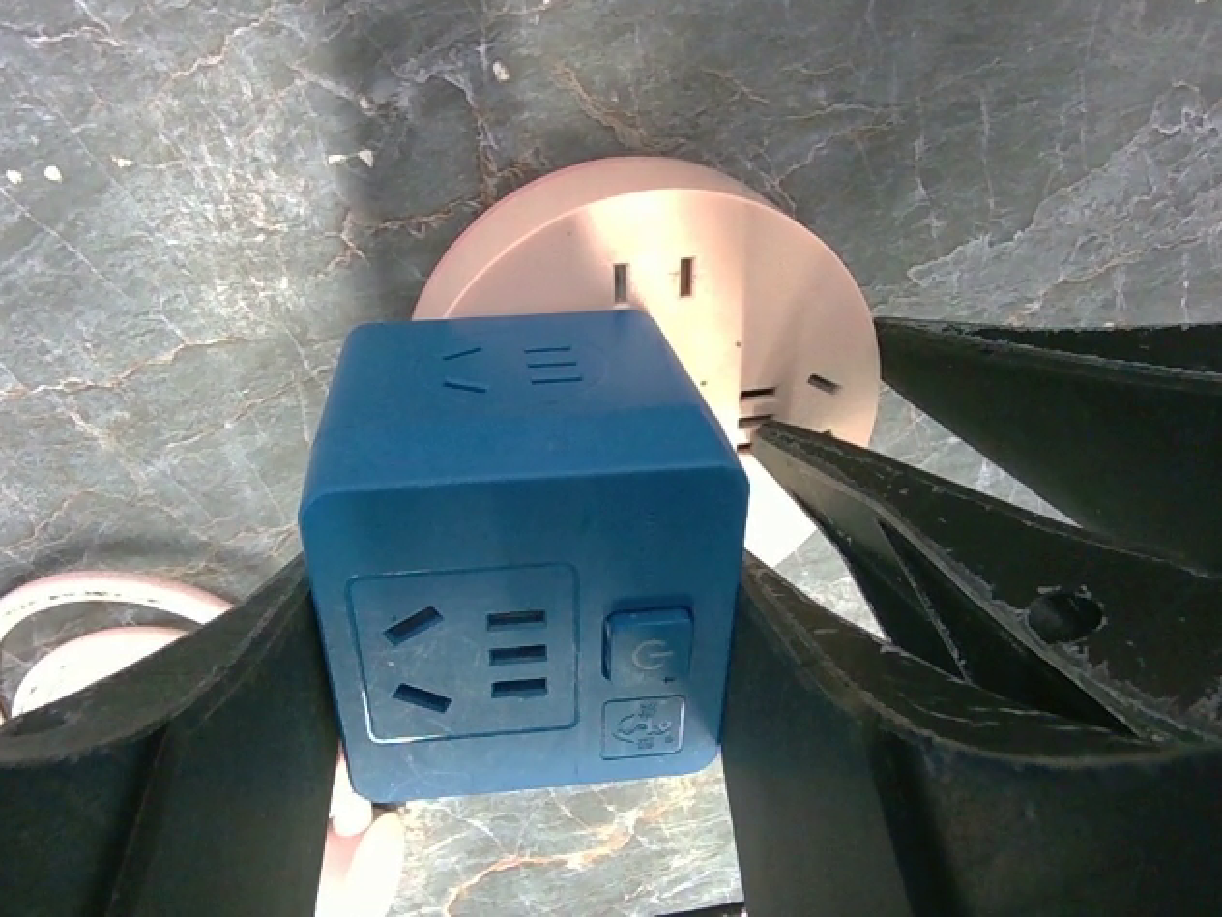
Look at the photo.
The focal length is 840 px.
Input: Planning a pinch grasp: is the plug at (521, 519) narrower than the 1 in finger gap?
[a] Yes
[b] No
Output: [b]
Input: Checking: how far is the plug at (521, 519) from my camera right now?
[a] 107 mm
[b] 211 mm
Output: [a]
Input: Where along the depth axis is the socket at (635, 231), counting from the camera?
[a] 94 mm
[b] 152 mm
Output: [b]
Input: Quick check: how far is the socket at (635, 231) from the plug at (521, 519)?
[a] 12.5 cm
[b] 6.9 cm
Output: [b]
